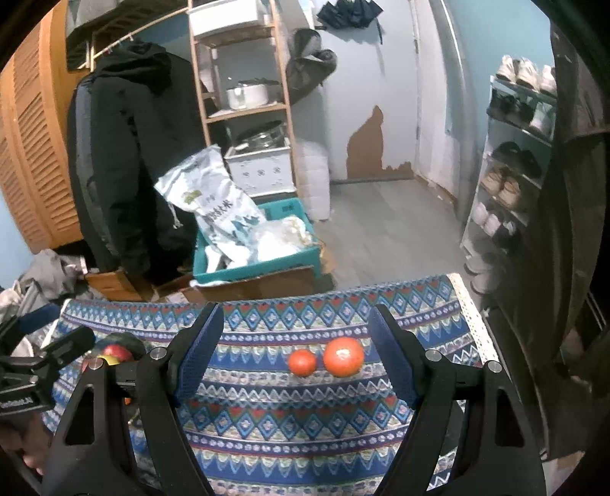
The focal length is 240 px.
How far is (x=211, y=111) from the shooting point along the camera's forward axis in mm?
791

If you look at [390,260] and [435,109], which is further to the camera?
[435,109]

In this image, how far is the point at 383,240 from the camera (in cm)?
114.6

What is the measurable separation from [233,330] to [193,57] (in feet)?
2.726

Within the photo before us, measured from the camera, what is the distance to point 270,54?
29.56 inches

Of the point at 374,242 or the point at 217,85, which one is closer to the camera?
the point at 217,85

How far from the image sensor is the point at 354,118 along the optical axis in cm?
138.4

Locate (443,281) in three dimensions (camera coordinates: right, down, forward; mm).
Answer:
(311, 71, 419)

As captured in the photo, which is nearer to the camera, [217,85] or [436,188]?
[217,85]

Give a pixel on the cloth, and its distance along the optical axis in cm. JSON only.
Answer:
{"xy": [305, 430], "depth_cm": 27.8}

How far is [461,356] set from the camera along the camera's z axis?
0.303 meters

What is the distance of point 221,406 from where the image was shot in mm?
308

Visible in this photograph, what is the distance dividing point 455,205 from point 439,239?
42.4 centimetres

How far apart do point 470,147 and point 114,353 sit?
167.0cm

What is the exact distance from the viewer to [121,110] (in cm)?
45.5

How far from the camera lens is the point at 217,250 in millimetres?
677

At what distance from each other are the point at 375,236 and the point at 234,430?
1092 millimetres

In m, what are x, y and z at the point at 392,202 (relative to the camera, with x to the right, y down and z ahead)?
(0.635, -0.293, 1.427)
